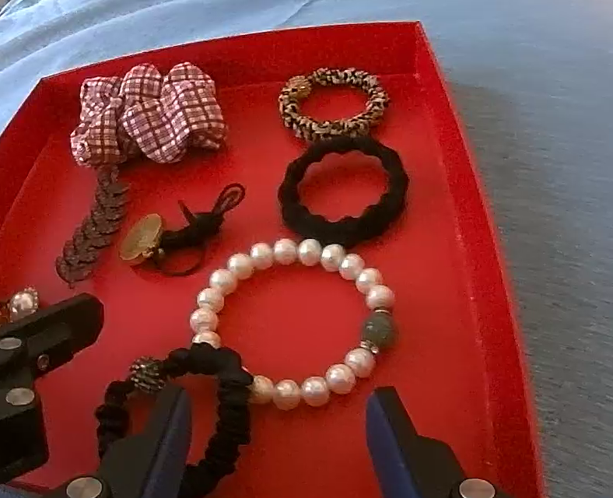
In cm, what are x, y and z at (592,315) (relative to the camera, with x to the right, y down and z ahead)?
(10.8, 2.3, 15.6)

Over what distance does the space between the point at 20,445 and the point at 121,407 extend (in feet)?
0.210

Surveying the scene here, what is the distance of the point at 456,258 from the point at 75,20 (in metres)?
0.410

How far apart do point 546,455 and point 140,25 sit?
0.393 meters

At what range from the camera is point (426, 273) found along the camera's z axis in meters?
0.176

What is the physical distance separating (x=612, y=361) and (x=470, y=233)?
72 millimetres

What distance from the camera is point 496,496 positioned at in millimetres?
72

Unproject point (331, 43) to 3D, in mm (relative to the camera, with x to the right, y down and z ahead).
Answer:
(15, -115, 250)

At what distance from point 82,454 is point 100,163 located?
136 mm

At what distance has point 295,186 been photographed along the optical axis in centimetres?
20.4

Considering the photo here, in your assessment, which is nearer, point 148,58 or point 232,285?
point 232,285

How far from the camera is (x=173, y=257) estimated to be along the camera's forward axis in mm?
196

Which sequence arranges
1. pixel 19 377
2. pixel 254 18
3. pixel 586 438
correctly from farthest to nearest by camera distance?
1. pixel 254 18
2. pixel 586 438
3. pixel 19 377

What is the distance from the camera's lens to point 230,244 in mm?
196

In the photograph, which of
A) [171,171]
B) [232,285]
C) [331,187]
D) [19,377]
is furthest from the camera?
[171,171]

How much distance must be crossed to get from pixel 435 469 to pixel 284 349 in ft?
0.289

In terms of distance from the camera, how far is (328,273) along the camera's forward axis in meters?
0.180

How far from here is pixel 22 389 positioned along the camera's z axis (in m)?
0.094

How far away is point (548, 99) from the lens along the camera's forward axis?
9.36 inches

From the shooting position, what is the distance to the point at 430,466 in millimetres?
83

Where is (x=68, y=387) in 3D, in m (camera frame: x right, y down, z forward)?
(-0.091, 0.053, 0.163)

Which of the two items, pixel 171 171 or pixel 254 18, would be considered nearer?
pixel 171 171
